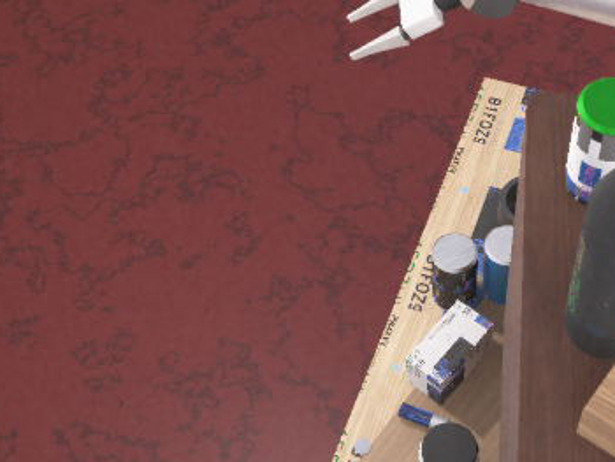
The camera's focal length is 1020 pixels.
For this image, determine the depth of the can at <454, 269>. [metres] Roughly is fine. Digits only.
1.4
Estimate the distance from the camera to the surface at <376, 48>. [metres] Roughly is fine. Digits only.
1.6
The surface at <408, 406> — depth (metres)? Roughly is fine. Digits only.
1.4
Between the surface at <21, 359> and the surface at <550, 301>, which is further from where the shot was taken?
surface at <21, 359>
What's the range from the camera to the surface at <324, 88> (metres)? Roughly is fine. Digits only.
2.7
Depth to the surface at <64, 236>, please. [metres] Roughly is fine. Digits only.
2.5
